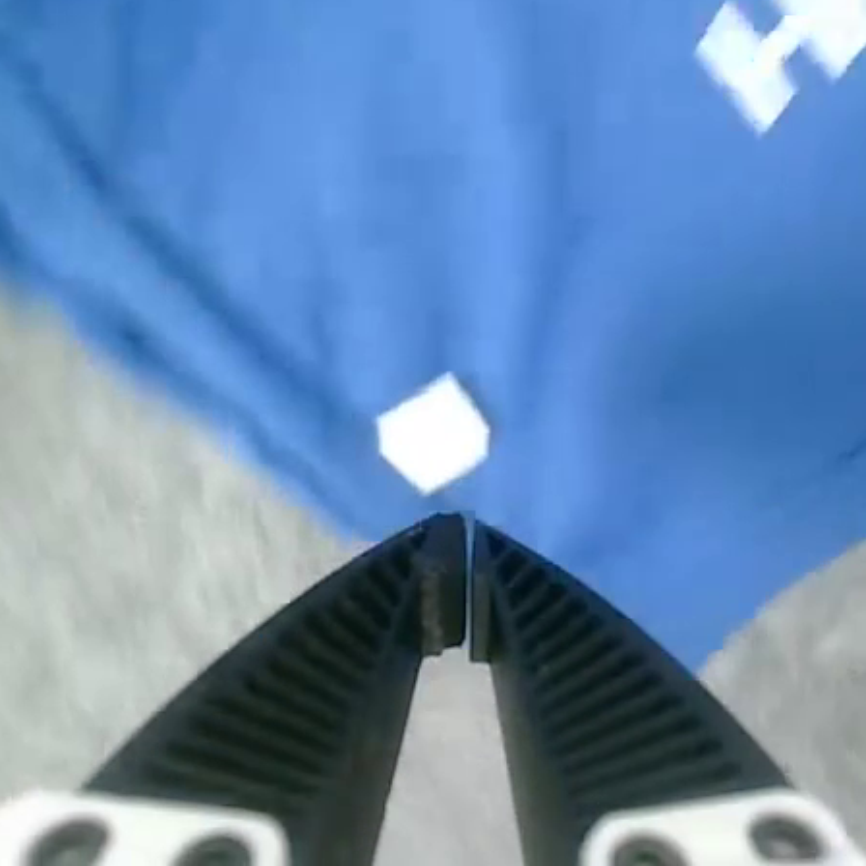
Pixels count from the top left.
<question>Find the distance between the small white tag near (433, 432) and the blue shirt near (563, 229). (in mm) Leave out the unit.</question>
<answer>47</answer>
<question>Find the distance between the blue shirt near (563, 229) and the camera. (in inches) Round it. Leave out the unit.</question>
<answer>6</answer>
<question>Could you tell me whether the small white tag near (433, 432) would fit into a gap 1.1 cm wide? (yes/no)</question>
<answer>no</answer>
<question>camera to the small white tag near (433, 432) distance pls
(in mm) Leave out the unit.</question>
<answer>173</answer>
